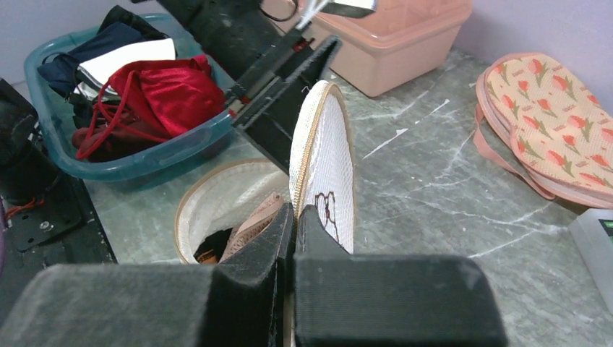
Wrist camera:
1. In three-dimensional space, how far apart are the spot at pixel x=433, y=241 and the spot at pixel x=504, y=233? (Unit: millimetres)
90 mm.
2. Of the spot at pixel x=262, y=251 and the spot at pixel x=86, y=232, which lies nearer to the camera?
The spot at pixel x=262, y=251.
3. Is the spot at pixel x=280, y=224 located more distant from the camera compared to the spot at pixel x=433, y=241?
No.
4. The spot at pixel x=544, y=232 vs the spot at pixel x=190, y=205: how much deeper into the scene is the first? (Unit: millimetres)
100 mm.
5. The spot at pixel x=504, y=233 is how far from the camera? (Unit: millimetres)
378 mm.
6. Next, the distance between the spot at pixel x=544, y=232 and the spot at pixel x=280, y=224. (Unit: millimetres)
400 mm.
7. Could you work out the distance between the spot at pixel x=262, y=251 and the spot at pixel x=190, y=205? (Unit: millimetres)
213 mm.
